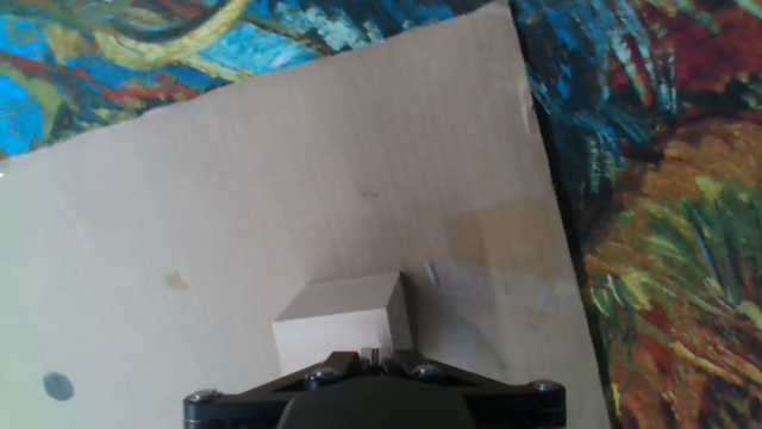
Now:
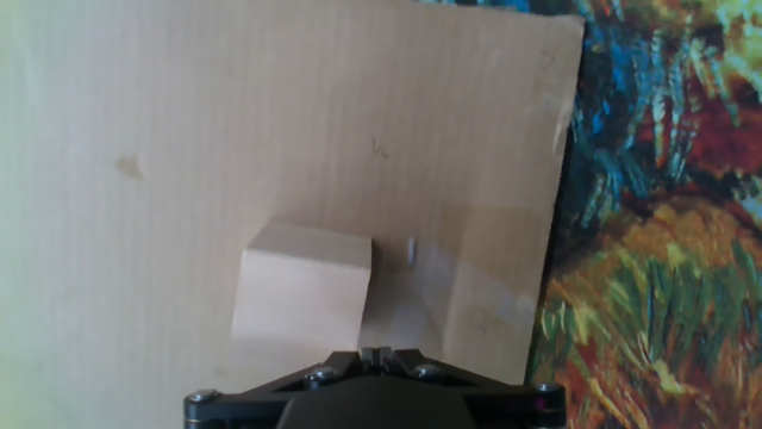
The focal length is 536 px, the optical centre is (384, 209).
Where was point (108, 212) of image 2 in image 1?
[172, 324]
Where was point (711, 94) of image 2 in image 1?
[672, 13]
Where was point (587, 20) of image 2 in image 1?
[510, 0]
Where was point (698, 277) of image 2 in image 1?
[746, 200]
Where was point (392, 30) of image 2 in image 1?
[337, 85]
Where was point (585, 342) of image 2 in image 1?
[649, 308]
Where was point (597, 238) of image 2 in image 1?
[614, 199]
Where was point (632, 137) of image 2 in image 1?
[607, 87]
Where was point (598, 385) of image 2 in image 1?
[684, 348]
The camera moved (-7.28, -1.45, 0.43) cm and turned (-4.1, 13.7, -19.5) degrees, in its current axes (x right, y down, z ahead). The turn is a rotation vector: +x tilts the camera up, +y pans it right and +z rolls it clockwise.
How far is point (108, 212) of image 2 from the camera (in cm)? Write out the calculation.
Same point in image 1: (172, 324)
Lens distortion: small
With the camera's turn undone = (172, 324) rotated by (4.1, -13.7, 19.5) degrees = (-15, 188)
Parallax in x = -15 - 108 = -123 px
Pixels from centre = -15 - 384 = -399 px
Depth = (focal length * move right - pixels from centre * move ahead) / parallax = (536 * (-7.28) - (-399) * 0.43) / (-123) = (-3902.08 - (-171.57)) / (-123) = -3730.51 / (-123) = 30.3 cm
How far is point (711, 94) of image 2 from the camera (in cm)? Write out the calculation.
Same point in image 1: (672, 13)
Lens distortion: small
With the camera's turn undone = (672, 13) rotated by (4.1, -13.7, 19.5) degrees = (578, 71)
Parallax in x = 578 - 711 = -133 px
Pixels from centre = 578 - 384 = 194 px
Depth = (focal length * move right - pixels from centre * move ahead) / parallax = (536 * (-7.28) - 194 * 0.43) / (-133) = (-3902.08 - 83.42) / (-133) = -3985.5 / (-133) = 30.0 cm
